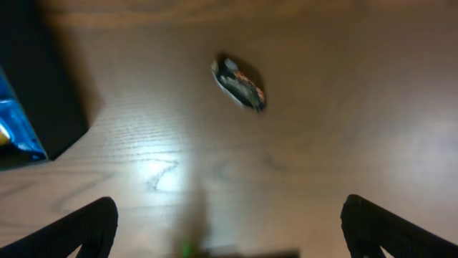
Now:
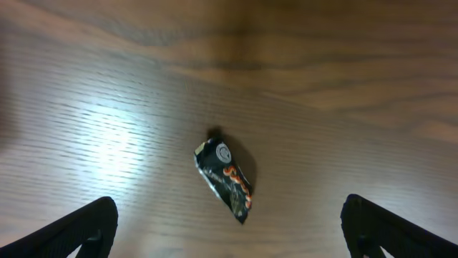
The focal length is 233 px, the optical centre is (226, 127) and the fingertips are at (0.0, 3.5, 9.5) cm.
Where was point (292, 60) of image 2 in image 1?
out of view
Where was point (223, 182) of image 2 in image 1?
[237, 84]
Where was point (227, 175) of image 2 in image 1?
[237, 76]
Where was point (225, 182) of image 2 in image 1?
[238, 83]
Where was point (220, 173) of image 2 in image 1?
[232, 76]
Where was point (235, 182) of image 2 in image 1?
[245, 80]
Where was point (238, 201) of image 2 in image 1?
[253, 95]
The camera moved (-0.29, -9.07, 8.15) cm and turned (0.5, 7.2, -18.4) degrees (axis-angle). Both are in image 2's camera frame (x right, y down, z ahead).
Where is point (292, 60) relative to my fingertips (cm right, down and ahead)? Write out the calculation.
Same point in image 1: out of view, so can't triangulate
Depth: about 17.7 cm
Right of the camera = (x - centre x) * depth / focal length = (292 - 226) * 17.7 / 233 = 5.0 cm
Down from the camera = (y - centre y) * depth / focal length = (60 - 127) * 17.7 / 233 = -5.1 cm
Offset = (right, down, depth) - fingertips = (5.0, -5.1, 17.7) - (0.0, 3.5, 9.5) = (5.0, -8.6, 8.2) cm
Is that point where the fingertips would close? no
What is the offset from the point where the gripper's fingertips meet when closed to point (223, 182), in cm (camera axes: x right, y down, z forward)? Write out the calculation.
Same point in image 1: (237, 84)
Lens distortion: small
Without the rotation = (237, 84) rotated by (-0.5, -7.2, 18.4) degrees = (221, 87)
Parallax in y = 87 - 182 = -95 px
Pixels from centre = 87 - 127 = -40 px
Depth = (focal length * move down - pixels from centre * move ahead) / parallax = (233 * (-9.07) - (-40) * 8.15) / (-95) = (-2113.31 - (-326)) / (-95) = -1787.31 / (-95) = 18.8 cm
Right of the camera = (x - centre x) * depth / focal length = (223 - 226) * 18.8 / 233 = -0.2 cm
Down from the camera = (y - centre y) * depth / focal length = (182 - 127) * 18.8 / 233 = 4.4 cm
Offset = (right, down, depth) - fingertips = (-0.2, 4.4, 18.8) - (0.0, 3.5, 9.5) = (-0.2, 0.9, 9.3) cm
Is that point where the fingertips would close? no
